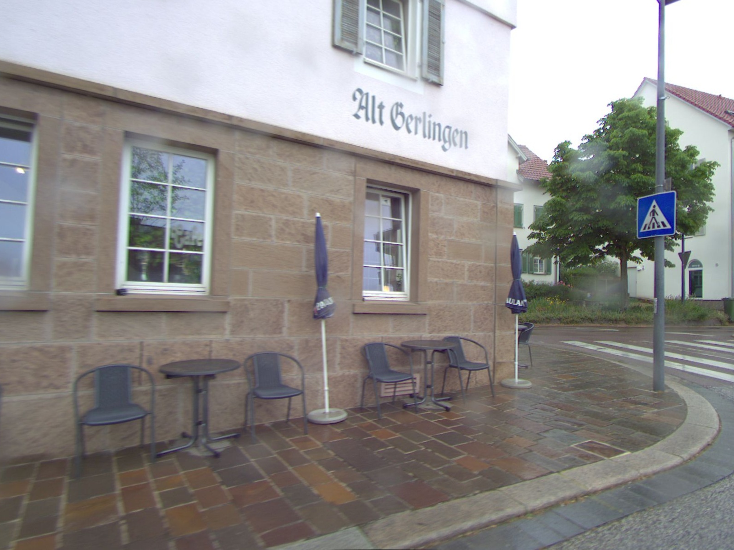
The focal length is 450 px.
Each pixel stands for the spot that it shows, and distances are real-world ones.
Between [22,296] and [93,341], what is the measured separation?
61 cm

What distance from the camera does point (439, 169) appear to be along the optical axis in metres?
6.11

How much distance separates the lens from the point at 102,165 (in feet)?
13.5

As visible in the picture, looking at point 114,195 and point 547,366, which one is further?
point 547,366

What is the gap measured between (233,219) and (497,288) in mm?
3946

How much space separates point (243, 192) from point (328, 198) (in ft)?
3.26

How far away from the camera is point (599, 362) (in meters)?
8.26

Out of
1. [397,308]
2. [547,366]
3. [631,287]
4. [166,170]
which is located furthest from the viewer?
[631,287]

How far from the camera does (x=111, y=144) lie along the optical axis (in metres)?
4.19

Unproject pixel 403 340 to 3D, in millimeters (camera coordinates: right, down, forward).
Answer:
(464, 804, 5756)

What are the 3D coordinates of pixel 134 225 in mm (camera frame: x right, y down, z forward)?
(-2307, -476, 4600)

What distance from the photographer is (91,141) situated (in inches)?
162

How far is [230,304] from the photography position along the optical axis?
4.69m

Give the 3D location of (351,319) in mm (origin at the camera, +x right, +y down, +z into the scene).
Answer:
(-185, 514, 5411)

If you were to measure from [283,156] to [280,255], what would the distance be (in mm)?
1048

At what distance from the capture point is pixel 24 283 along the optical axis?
3849 millimetres

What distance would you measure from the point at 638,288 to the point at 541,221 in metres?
14.8

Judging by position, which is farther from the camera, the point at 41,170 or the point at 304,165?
the point at 304,165

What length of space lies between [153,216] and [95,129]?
34.6 inches

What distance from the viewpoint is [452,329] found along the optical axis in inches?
244

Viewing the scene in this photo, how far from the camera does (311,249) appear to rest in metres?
4.97

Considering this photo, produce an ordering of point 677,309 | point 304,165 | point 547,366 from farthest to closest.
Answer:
point 677,309, point 547,366, point 304,165

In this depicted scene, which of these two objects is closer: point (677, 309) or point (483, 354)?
point (483, 354)
